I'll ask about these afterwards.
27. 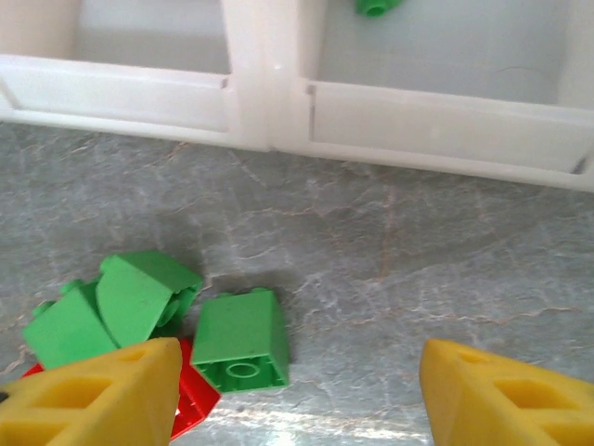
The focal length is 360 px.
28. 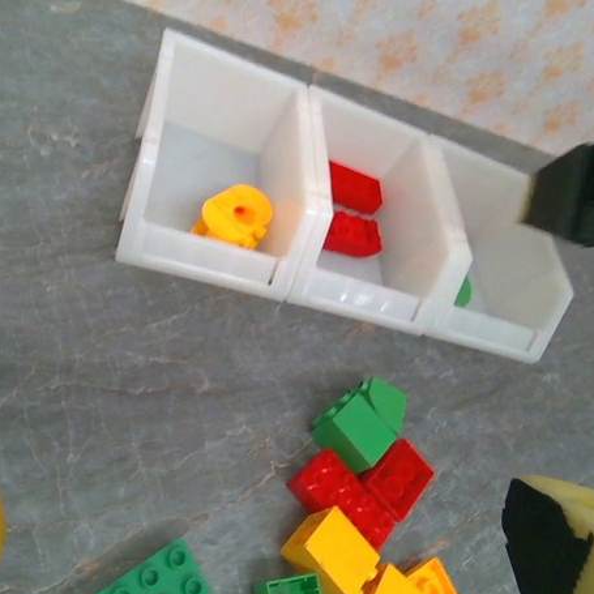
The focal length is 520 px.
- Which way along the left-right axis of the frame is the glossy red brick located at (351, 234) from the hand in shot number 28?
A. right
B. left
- A.
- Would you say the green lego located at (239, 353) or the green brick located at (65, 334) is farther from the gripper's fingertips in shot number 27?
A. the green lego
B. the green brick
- B.
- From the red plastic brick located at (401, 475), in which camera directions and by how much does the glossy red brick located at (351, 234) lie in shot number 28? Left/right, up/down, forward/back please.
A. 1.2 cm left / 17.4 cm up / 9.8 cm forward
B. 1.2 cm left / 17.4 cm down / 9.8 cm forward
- A.
